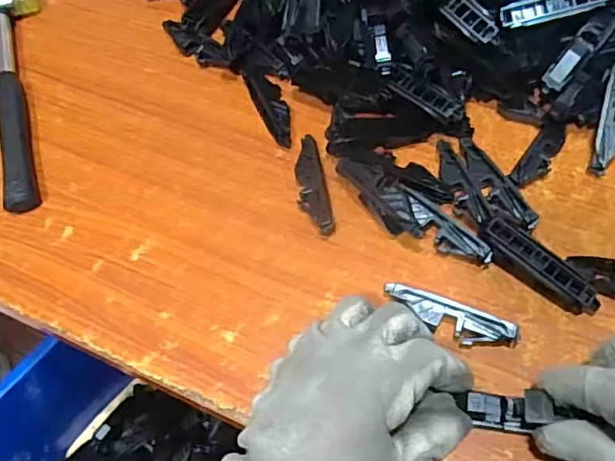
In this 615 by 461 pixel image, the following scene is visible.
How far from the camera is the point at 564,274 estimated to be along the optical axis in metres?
0.343

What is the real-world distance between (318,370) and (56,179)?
26.5 centimetres

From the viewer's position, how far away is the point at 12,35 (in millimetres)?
507

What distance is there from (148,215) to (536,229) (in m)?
0.269

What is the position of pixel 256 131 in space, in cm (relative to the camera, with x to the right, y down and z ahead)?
(-3.9, -7.6, 44.1)

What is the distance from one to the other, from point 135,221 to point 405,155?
0.199m

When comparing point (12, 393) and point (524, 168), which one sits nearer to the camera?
point (524, 168)

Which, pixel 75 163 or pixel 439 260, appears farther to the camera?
pixel 75 163

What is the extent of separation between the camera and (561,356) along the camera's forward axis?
0.330 meters

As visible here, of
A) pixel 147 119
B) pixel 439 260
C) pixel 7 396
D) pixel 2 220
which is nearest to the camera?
pixel 439 260

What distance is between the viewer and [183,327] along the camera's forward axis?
1.188 ft

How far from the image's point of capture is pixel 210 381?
34.2 cm

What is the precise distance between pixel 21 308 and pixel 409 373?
259mm

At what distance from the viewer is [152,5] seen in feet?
1.726

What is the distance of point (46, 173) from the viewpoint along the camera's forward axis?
0.433m

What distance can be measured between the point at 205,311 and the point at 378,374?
0.140m

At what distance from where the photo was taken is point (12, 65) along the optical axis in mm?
485

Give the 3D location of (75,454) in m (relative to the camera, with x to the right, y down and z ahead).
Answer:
(-0.318, 0.308, 0.789)

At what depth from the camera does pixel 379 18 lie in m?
0.409

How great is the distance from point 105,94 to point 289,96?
154mm

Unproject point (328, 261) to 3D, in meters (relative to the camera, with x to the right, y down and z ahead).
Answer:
(0.014, 0.021, 0.378)

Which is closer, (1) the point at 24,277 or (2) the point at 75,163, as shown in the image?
(1) the point at 24,277

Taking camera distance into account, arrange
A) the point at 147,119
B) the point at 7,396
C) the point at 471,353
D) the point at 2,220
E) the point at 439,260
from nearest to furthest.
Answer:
1. the point at 471,353
2. the point at 439,260
3. the point at 2,220
4. the point at 147,119
5. the point at 7,396
